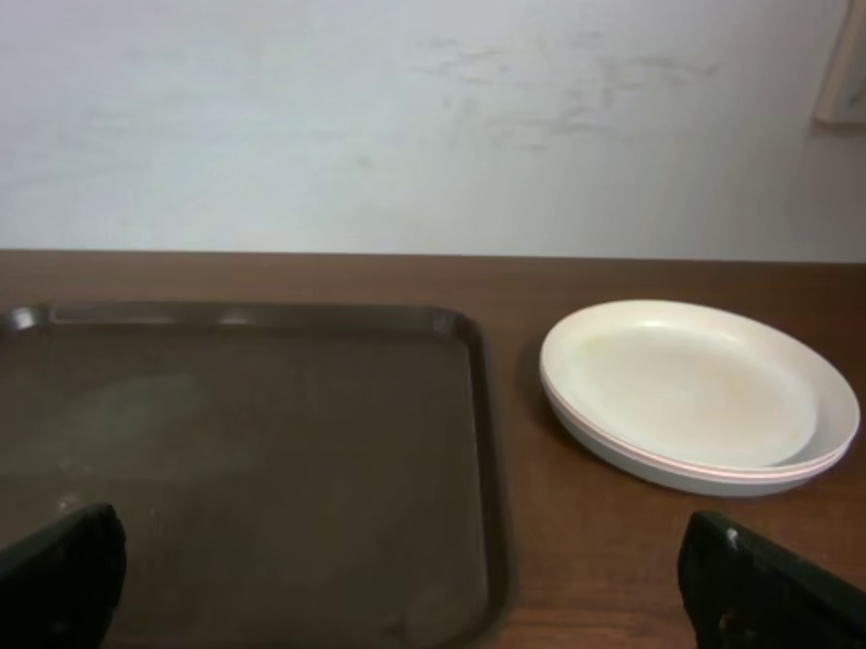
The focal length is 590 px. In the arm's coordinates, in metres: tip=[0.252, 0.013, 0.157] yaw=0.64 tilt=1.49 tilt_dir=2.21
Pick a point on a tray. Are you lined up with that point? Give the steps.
Tray: at (405, 588)
Where the gripper would land if it went straight down: below the image
Offset right in the image ≈ -0.001 m
Offset up in the image ≈ 0.113 m
Image right, in the arm's axes = (cos(yaw), sin(yaw)) = (cos(0.64), sin(0.64)) = (0.802, 0.597)
Image up, in the arm's axes = (-sin(yaw), cos(yaw)) = (-0.597, 0.802)
Move = offset right × image right + offset up × image up = -0.001 × (0.802, 0.597) + 0.113 × (-0.597, 0.802) = (-0.068, 0.090) m
New position = tip + move = (0.252, 0.013) + (-0.068, 0.090) = (0.184, 0.103) m
Length of the move = √((-0.068)² + 0.090²) = 0.113 m
Lined up (within 0.02 m)? 0.113 ≥ 0.02, so no
